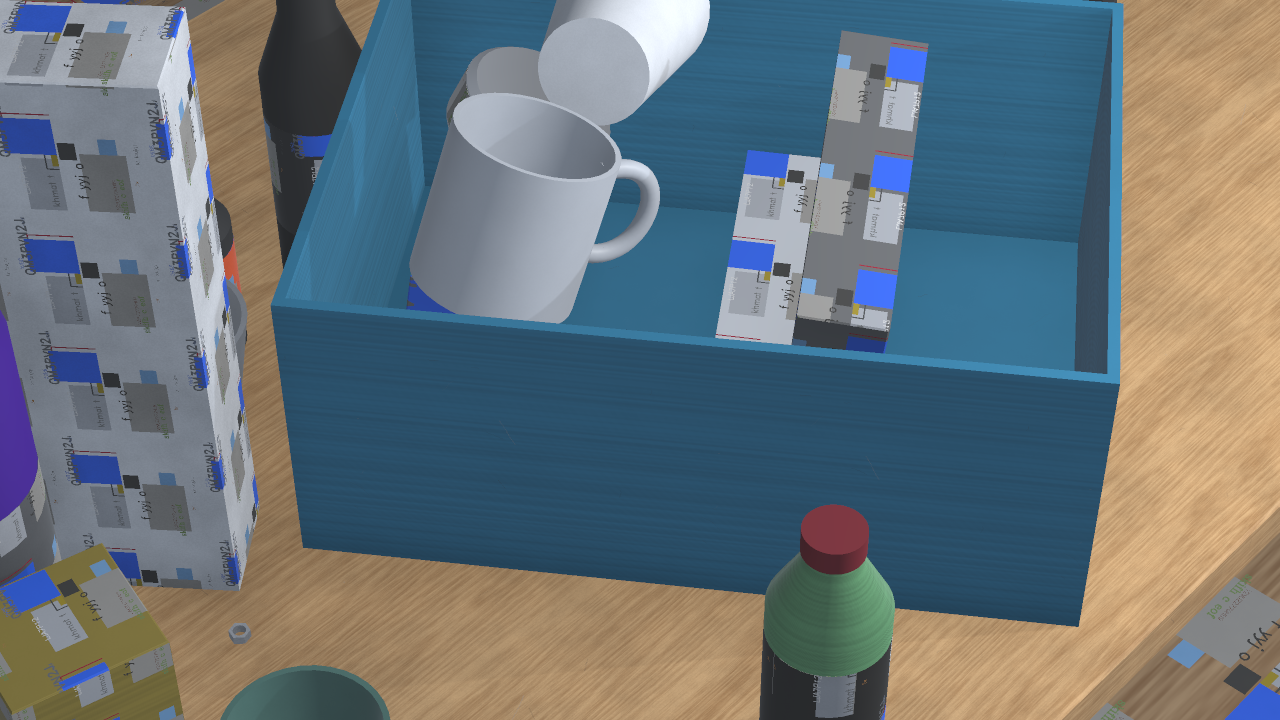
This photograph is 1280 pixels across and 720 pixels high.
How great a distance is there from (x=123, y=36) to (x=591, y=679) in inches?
15.43

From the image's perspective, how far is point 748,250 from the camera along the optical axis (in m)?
1.411

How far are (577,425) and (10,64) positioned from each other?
32.2 cm

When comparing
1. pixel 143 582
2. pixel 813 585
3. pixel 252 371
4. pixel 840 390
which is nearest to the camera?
pixel 813 585

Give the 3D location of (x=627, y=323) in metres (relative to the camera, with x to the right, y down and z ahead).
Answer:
(-0.007, -0.021, 1.484)

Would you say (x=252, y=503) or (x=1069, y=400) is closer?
(x=1069, y=400)

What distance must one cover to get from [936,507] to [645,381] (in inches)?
6.21

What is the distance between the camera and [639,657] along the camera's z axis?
1.310 meters

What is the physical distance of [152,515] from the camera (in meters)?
1.306

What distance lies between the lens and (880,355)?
48.06 inches

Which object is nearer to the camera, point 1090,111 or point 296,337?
point 296,337

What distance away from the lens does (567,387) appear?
1257 mm

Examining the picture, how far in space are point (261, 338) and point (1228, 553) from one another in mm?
544

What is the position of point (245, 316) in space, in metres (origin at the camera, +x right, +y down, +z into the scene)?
(-0.206, -0.023, 1.370)

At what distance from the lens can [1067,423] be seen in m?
1.228

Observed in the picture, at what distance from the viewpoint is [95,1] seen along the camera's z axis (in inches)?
114.53

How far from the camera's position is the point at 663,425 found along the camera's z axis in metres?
1.266
